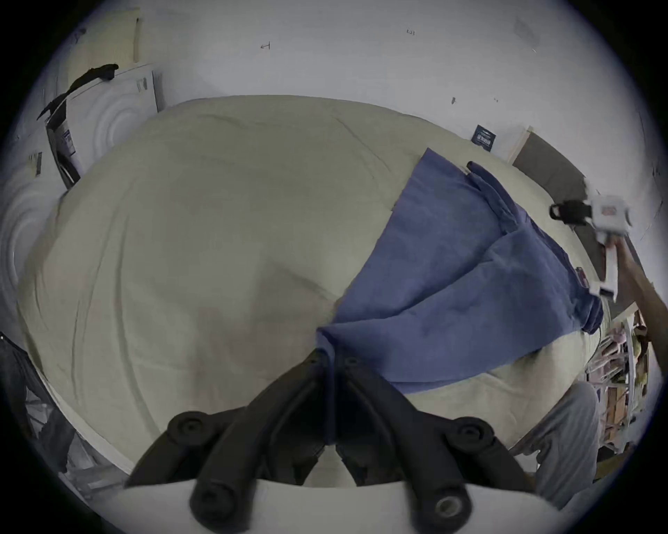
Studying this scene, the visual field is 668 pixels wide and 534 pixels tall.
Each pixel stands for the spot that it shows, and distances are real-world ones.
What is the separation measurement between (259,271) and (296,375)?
91mm

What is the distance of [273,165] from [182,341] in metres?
0.221

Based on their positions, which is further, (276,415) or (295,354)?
(295,354)

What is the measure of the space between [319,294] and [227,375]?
87 millimetres

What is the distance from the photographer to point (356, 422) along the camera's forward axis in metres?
0.068

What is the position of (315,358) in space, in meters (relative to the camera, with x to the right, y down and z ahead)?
(-0.010, 0.047, 0.095)

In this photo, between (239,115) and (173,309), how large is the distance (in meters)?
0.500

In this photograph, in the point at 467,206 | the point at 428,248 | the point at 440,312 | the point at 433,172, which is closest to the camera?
the point at 440,312

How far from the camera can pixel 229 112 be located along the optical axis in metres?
0.389

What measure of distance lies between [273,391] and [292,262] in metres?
0.103

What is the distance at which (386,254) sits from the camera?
6.83 inches

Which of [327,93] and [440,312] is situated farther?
[327,93]

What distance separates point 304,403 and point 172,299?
5.12 inches

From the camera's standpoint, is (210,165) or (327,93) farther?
(327,93)

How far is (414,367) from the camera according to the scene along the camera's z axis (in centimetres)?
12.7

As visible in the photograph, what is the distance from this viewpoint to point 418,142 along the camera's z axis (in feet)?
1.357

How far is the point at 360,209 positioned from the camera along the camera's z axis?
0.660 feet

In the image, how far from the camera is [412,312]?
142mm

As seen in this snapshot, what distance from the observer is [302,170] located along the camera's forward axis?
0.747ft

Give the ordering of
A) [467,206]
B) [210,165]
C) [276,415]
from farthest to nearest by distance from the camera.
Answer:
[467,206], [210,165], [276,415]

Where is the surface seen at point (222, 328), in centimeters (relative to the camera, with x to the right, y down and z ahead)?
(-7.8, 4.2, 11.9)

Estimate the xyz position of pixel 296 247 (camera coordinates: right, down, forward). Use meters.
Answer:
(-0.031, -0.017, 0.162)

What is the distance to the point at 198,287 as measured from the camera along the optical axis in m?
0.129
